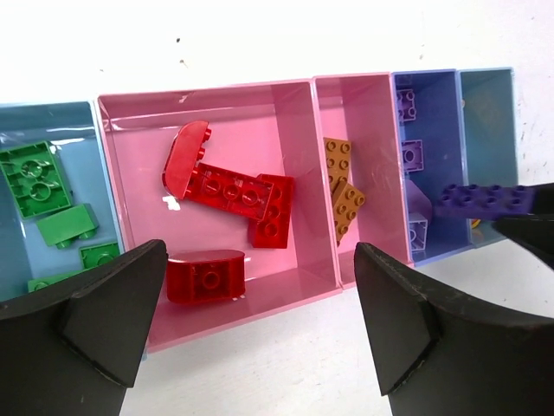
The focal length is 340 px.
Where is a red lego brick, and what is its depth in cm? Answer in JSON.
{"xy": [268, 233], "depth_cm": 29.6}
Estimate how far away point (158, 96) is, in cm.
23.0
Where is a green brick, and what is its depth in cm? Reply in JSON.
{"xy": [61, 229], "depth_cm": 23.1}
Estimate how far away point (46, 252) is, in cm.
25.3
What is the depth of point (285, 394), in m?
0.342
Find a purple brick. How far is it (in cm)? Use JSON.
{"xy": [476, 203], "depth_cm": 26.6}
